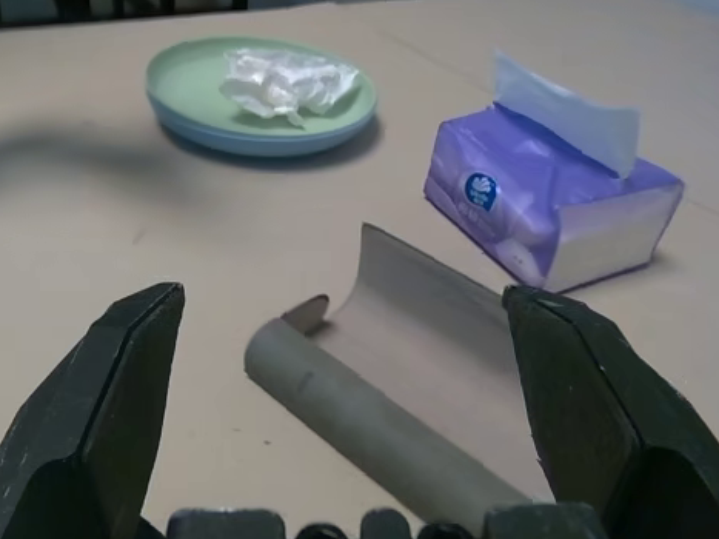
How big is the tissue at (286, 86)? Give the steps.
True size ≈ 9.9 cm
Edges: (226, 76), (343, 96)
Apparent size = √((343 − 226)² + (96 − 76)²) = 119 px
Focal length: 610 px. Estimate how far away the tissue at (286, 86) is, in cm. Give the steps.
Depth = focal length × true size / apparent size = 610 × 9.9 / 119 = 50.7 cm
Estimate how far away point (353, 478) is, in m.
0.246
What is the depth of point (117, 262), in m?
0.342
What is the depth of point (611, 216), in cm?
33.7
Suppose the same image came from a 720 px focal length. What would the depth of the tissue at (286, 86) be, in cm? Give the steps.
Depth = focal length × true size / apparent size = 720 × 9.9 / 119 = 59.9 cm
